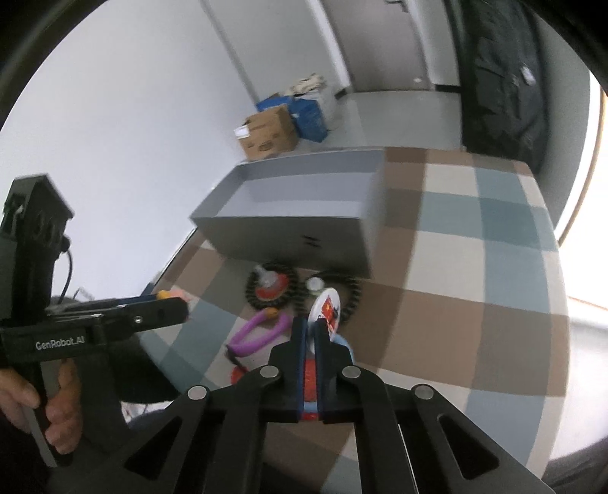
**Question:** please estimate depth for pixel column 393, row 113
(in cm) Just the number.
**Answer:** 137.8

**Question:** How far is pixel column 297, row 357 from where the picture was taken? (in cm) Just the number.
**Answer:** 8.7

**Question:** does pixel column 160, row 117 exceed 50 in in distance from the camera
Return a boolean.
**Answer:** false

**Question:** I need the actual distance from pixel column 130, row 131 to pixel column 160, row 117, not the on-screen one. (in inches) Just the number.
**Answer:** 6.0

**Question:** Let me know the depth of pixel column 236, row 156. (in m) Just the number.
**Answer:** 1.141

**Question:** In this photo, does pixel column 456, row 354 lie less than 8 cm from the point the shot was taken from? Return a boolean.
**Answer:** false

